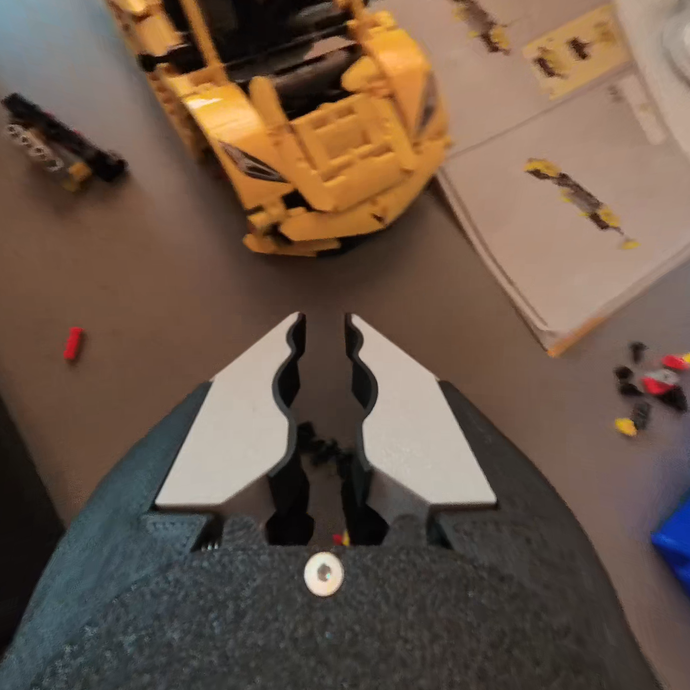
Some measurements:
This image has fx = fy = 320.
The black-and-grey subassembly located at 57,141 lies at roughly 15.8 cm from the camera.
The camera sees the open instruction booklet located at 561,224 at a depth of 22.2 cm.
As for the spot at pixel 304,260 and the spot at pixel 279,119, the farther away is the spot at pixel 304,260.
